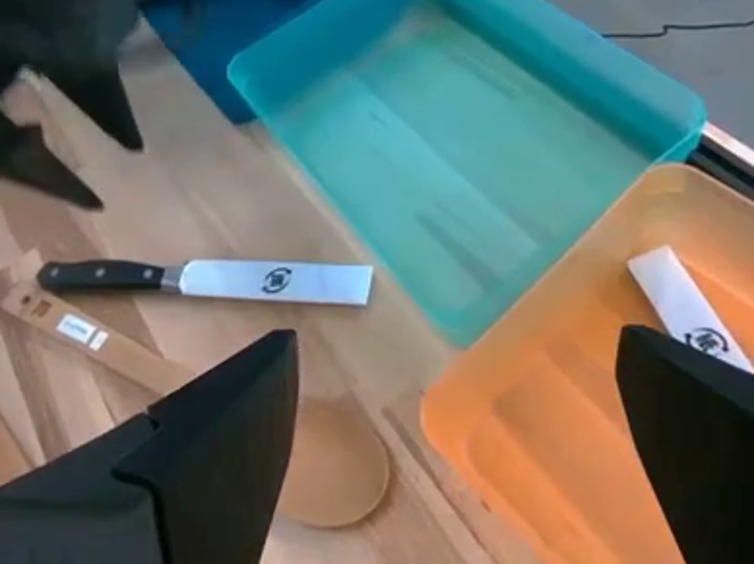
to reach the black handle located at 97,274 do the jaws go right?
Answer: nope
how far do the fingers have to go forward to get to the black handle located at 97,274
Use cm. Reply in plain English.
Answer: The approach depth from the fingertips to the black handle located at 97,274 is about 29.1 centimetres.
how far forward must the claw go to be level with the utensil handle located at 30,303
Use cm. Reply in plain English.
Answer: Counting only the direction the gripper points, the utensil handle located at 30,303 is ahead of the jaw tips by 29.1 centimetres.
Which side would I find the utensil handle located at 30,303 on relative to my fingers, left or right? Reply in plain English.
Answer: With the gripper as reference, the utensil handle located at 30,303 sits to the left.
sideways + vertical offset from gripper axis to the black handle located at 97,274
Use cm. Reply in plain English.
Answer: The sideways and vertical offset from the gripper's axis to the black handle located at 97,274 is 22.2 centimetres left and 11.1 centimetres down.
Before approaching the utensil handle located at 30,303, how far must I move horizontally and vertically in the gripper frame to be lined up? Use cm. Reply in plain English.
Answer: Aligning the claw with the utensil handle located at 30,303 in the gripper's own frame takes 27.3 centimetres left and 13.3 centimetres down.
